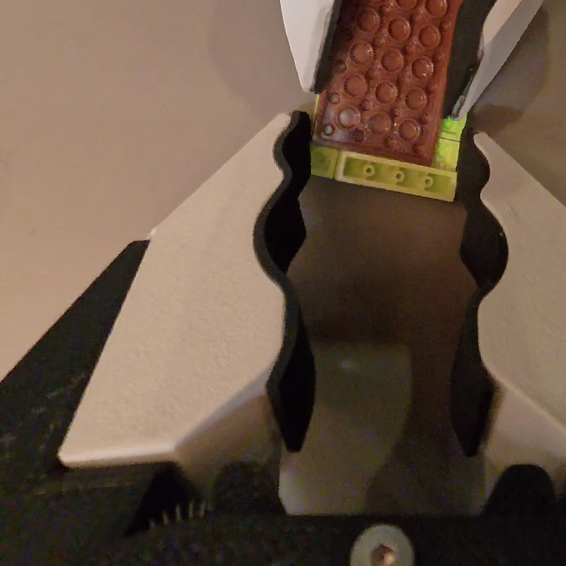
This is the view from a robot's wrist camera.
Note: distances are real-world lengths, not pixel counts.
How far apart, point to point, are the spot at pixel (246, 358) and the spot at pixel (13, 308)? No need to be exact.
about 0.09 meters
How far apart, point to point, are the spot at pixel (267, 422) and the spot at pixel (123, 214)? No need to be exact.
about 0.09 meters
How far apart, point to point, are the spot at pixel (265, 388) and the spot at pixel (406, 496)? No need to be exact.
about 0.09 meters
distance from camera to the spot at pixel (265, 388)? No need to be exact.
about 0.07 meters
